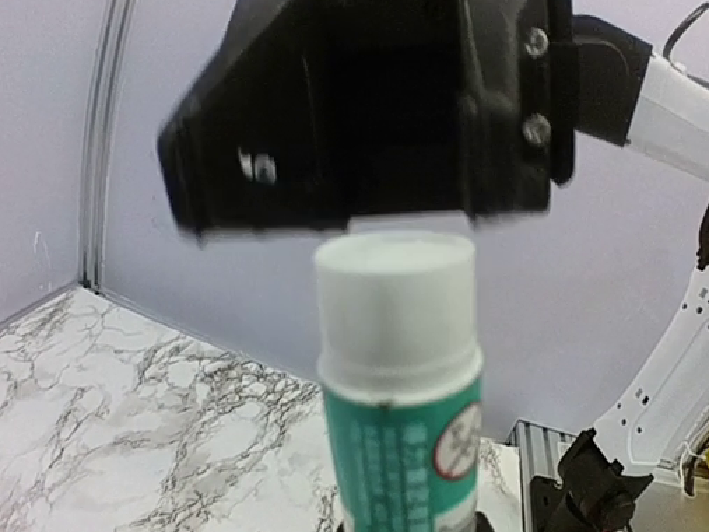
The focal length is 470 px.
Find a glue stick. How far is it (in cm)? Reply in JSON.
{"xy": [400, 361], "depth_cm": 4.4}
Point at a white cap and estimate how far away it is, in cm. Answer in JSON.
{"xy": [397, 312], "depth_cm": 4.3}
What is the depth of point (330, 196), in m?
0.120
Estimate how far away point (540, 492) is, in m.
0.525
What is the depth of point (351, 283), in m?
0.043
